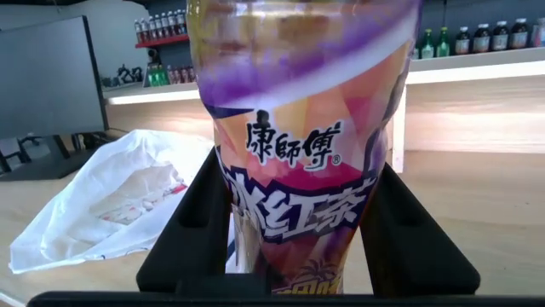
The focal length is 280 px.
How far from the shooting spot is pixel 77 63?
721 mm

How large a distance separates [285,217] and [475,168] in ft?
1.739

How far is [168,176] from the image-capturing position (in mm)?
628

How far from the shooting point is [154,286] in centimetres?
6.6

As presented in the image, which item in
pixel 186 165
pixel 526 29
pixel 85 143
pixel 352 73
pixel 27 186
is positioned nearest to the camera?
pixel 352 73

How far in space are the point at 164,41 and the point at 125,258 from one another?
210.9cm

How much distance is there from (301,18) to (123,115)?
1.016m

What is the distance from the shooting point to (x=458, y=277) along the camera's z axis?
2.56 inches

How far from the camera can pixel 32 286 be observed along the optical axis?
383 mm

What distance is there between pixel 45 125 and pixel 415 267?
1002 mm

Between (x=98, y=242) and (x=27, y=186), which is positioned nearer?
(x=98, y=242)

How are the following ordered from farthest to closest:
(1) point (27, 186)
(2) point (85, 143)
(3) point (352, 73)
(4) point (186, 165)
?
(2) point (85, 143), (1) point (27, 186), (4) point (186, 165), (3) point (352, 73)

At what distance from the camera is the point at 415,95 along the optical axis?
532 mm

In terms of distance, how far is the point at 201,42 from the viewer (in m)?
0.067

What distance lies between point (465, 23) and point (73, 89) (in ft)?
6.733

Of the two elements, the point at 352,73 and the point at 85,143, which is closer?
the point at 352,73

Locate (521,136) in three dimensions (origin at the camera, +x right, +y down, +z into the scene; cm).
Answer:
(44.1, -3.7, 49.0)

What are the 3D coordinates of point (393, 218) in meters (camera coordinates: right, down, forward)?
(0.037, 0.019, 0.085)

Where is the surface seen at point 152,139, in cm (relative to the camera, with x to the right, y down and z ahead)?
(-26.3, -3.8, 62.0)

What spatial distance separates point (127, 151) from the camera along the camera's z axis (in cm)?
60.7

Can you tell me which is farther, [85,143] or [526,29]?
[526,29]

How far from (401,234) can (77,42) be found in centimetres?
87.0

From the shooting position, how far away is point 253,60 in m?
0.061
